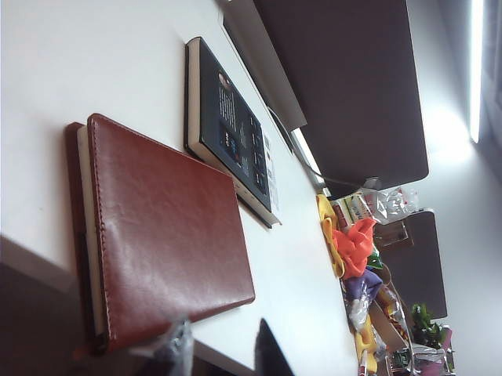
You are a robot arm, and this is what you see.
Ignoring left-right and up-down, how far ahead of the fingers along the gripper's axis is the red book at column 165, row 235 in cm?
15.3 cm
Along the gripper's pointing direction, would the black book at column 235, row 140 lie beyond a 17 cm advance?
yes
In order to align with the red book at column 165, row 235, should the arm translate left or right?
left
